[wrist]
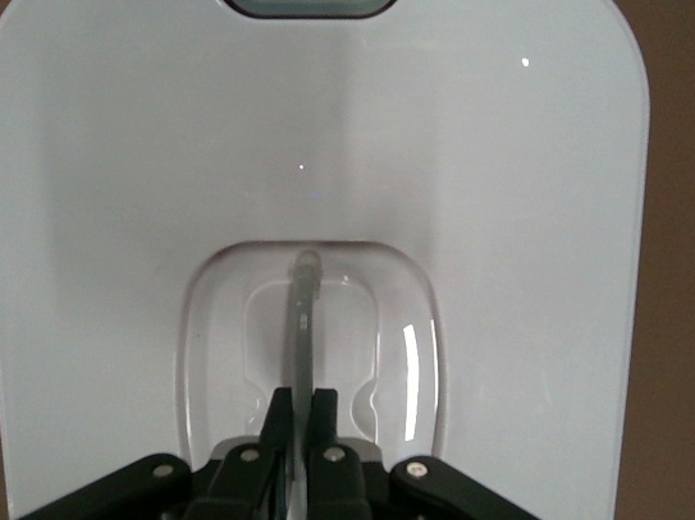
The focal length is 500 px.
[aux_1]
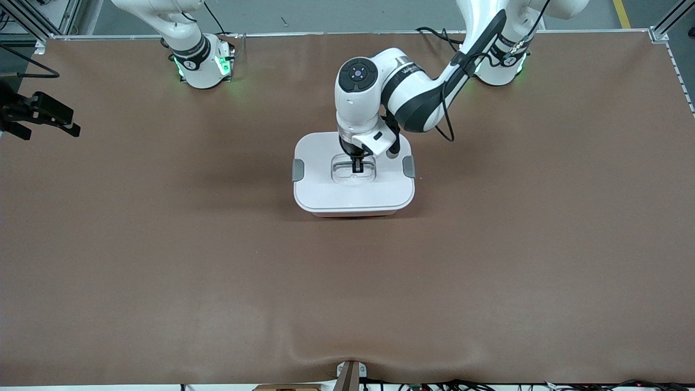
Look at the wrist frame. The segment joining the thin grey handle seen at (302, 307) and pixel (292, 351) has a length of 1.7 cm.
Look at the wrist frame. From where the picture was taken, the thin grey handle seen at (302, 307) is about 16.7 cm away.
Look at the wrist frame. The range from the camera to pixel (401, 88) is 16.2 cm.
